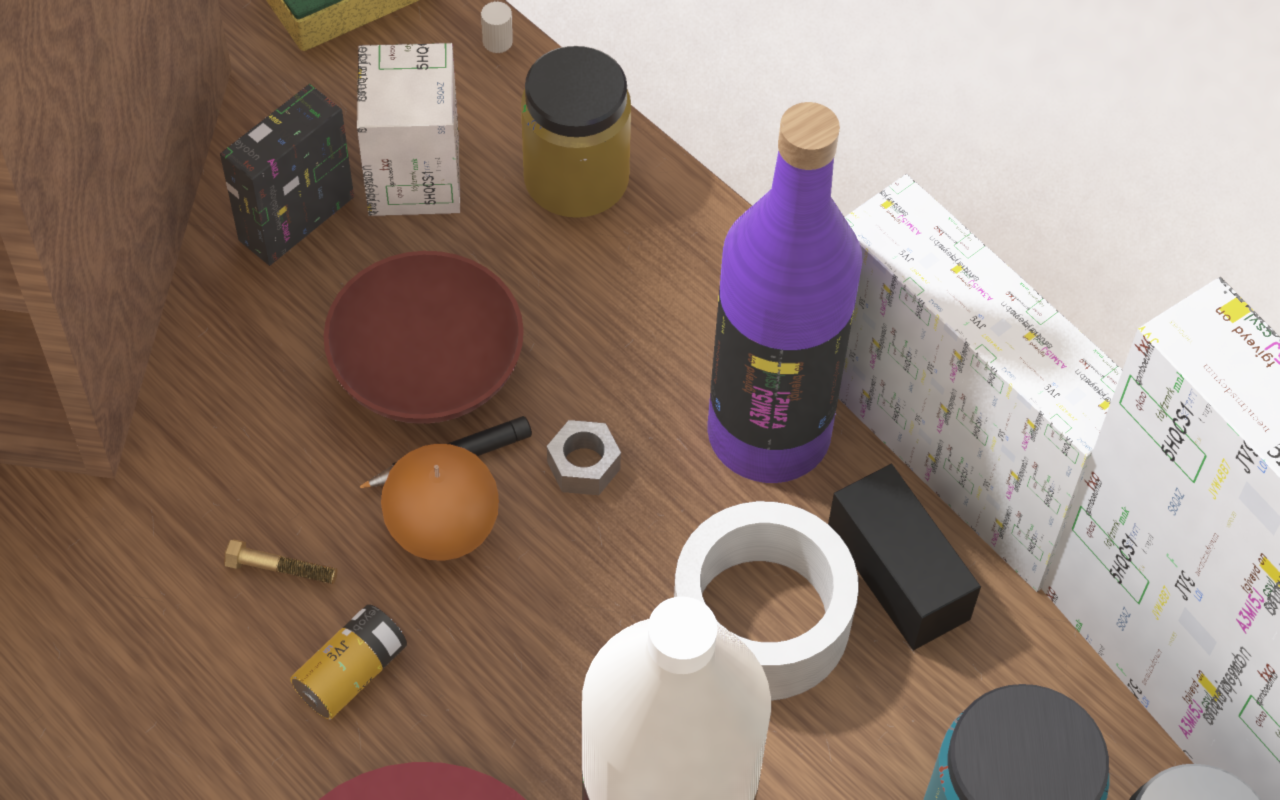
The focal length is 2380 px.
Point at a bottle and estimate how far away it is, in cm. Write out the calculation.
Location: (674, 711)
Endpoints: (582, 698), (770, 698)
Size in the image = 770 - 582 = 188 px
True size ~ 8.7 cm
Distance from the camera = focal length * true size / size in the image = 2380 * 8.7 / 188 = 110.1 cm
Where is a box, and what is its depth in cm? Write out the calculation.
Location: (408, 129)
Endpoints: (405, 44), (410, 213)
Size in the image = sqrt((410 - 405)**2 + (213 - 44)**2) = 169 px
True size ~ 11.0 cm
Distance from the camera = focal length * true size / size in the image = 2380 * 11.0 / 169 = 154.9 cm
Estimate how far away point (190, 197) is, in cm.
152.0
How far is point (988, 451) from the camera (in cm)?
134.5
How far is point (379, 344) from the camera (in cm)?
147.3
